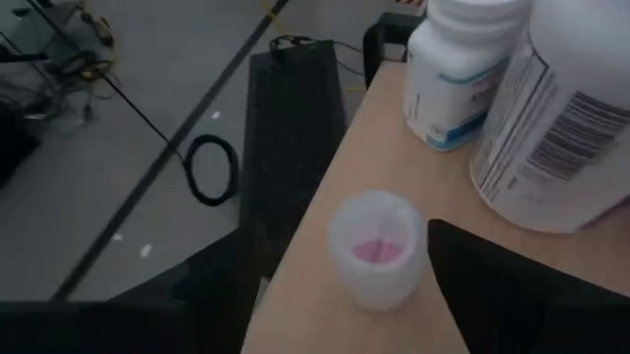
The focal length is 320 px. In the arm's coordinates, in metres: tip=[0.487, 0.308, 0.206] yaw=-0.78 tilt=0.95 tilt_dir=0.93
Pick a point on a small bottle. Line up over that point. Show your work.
Small bottle: at (463, 42)
Going straight down, the gripper lands at: (358, 273)
Offset right in the picture ≈ 0.052 m
Offset up in the picture ≈ 0.070 m
Picture right, in the arm's axes = (cos(yaw), sin(yaw)) = (cos(-0.78), sin(-0.78)) = (0.711, -0.703)
Picture up, in the arm's axes = (-sin(yaw), cos(yaw)) = (0.703, 0.711)
Move = offset right * picture right + offset up * picture up = 0.052 * (0.711, -0.703) + 0.070 * (0.703, 0.711) = (0.086, 0.013) m
Target = tip + move = (0.487, 0.308) + (0.086, 0.013) = (0.573, 0.321) m
Distance to move = sqrt(0.086^2 + 0.013^2) = 0.087 m
Lined up before moving (within 0.02 m)? 0.087 >= 0.02, so no
